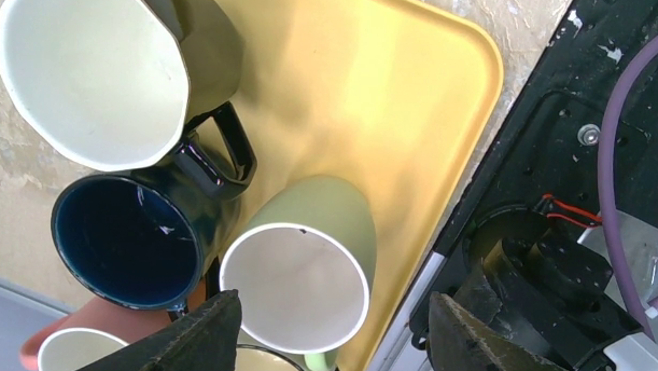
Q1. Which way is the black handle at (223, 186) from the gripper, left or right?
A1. left

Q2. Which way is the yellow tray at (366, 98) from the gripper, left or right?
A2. right

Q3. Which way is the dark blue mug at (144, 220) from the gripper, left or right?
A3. left

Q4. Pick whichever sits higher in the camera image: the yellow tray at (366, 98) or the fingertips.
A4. the yellow tray at (366, 98)

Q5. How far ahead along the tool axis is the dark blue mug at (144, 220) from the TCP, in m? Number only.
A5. 0.144

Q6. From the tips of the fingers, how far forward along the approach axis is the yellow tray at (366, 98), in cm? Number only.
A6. 17.7

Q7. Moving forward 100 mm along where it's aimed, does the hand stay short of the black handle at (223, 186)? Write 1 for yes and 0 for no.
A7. 0

